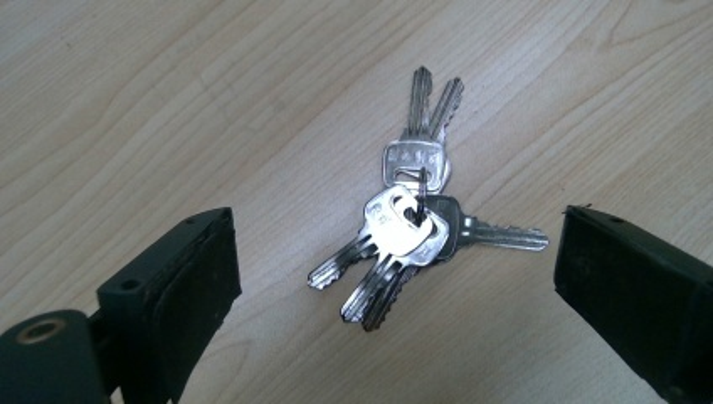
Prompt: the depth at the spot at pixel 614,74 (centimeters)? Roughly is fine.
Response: The camera is 14 centimeters from the spot at pixel 614,74.

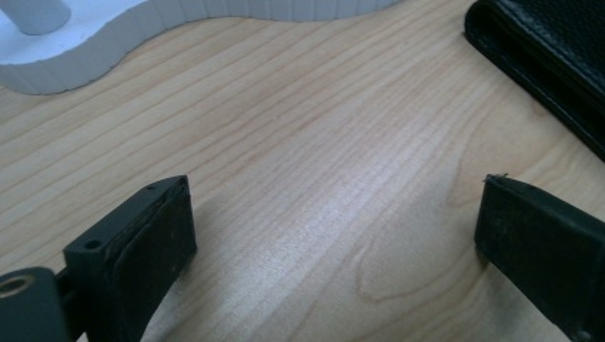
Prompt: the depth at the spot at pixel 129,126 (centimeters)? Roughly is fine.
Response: The camera is 12 centimeters from the spot at pixel 129,126.

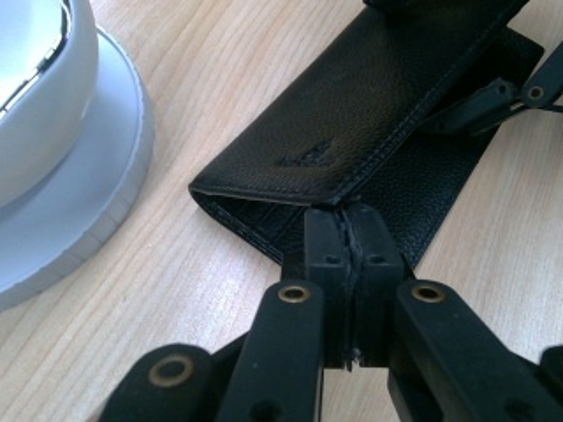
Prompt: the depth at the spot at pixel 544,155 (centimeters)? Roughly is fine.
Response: The camera is 19 centimeters from the spot at pixel 544,155.

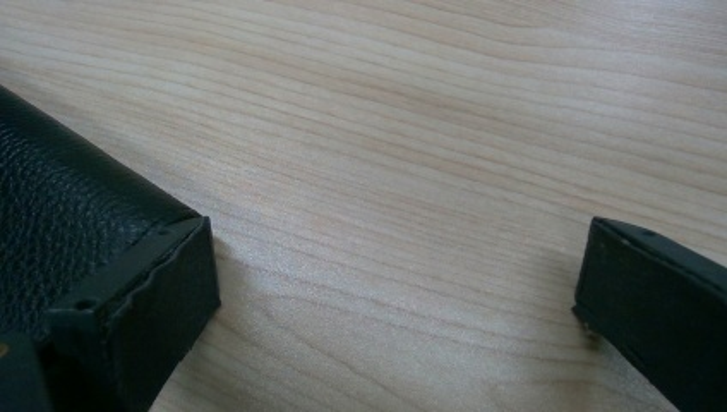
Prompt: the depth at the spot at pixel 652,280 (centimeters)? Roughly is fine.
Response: The camera is 7 centimeters from the spot at pixel 652,280.

